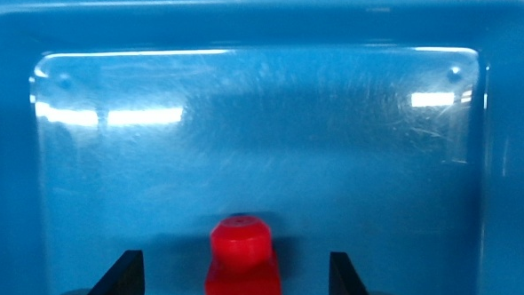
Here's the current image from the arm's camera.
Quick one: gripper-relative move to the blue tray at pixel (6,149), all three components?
left 0.101 m, up 0.061 m and back 0.008 m
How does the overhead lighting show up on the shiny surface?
As bright white reflections
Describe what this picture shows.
A red object sits between two dark gripper fingers at the bottom of the view, inside an otherwise empty, shiny blue tray.
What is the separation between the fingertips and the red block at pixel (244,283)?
approx. 0.025 m
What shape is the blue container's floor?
Rectangular with rounded corners
